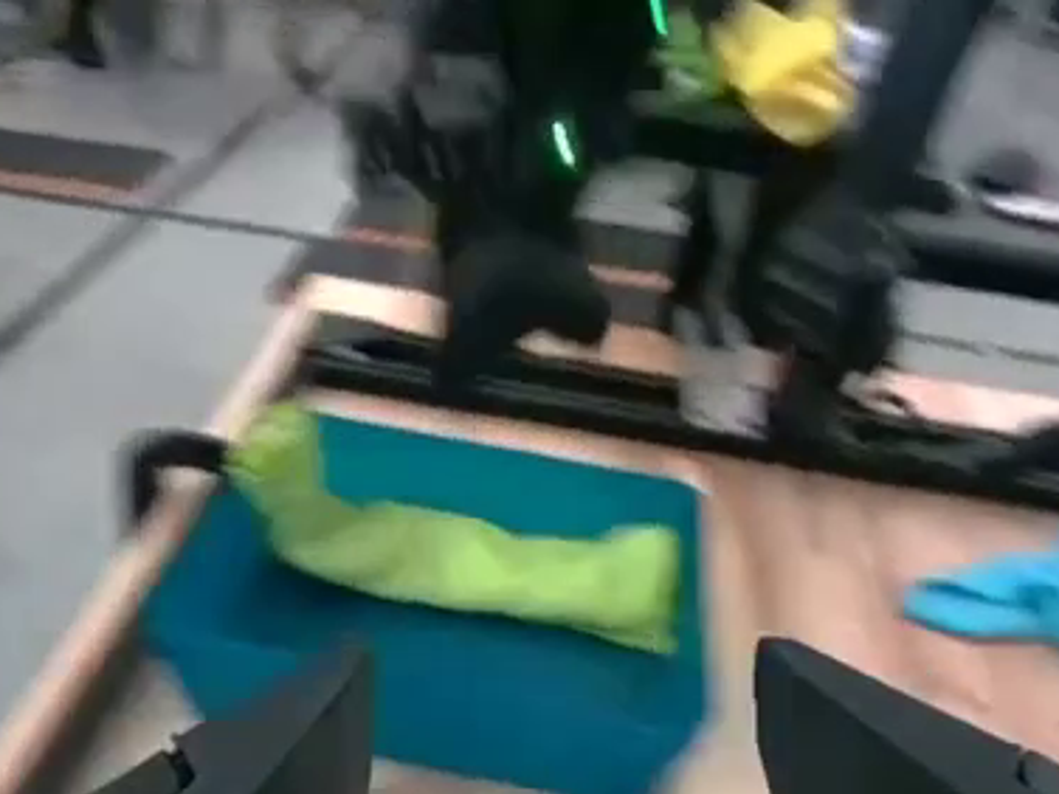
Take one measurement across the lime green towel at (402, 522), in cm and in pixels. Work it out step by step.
Real size ≈ 24.8 cm
Opposite edges: (228, 465), (675, 613)
Size in pixels = √((675 − 228)² + (613 − 465)²) = 471 px
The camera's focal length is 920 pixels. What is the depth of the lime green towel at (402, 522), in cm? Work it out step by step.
Distance = focal length × real size / size in pixels = 920 × 24.8 / 471 = 48.4 cm
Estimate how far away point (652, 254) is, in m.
2.916
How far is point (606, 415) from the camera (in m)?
0.657
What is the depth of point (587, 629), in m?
0.500
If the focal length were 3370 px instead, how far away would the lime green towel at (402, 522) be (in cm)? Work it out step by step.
Distance = focal length × real size / size in pixels = 3370 × 24.8 / 471 = 177.4 cm
